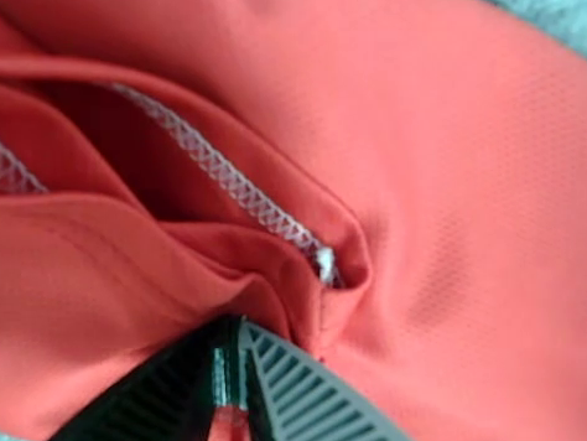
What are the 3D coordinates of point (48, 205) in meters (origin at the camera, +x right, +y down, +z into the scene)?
(-0.047, -0.003, 0.106)

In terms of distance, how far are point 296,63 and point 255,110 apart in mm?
12

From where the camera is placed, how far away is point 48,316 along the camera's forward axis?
0.12 meters

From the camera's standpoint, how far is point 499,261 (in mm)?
128

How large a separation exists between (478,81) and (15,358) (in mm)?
111

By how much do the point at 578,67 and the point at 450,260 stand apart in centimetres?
4.5

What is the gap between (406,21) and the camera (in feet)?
0.37

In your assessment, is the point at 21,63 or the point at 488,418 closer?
the point at 21,63

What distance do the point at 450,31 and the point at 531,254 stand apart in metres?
0.05

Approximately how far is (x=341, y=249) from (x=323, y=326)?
0.02 metres

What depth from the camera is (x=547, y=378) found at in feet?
0.46

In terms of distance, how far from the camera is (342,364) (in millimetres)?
131

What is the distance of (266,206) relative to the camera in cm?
11.8

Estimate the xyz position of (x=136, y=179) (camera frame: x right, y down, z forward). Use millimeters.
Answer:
(-33, -9, 115)

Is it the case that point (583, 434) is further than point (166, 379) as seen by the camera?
Yes

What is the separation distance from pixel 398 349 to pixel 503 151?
48 mm

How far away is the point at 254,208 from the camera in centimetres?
11.8

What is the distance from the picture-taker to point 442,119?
0.12m

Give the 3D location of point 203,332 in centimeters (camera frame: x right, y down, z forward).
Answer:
(-1.9, 2.4, 11.6)

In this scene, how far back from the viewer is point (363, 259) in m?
0.12
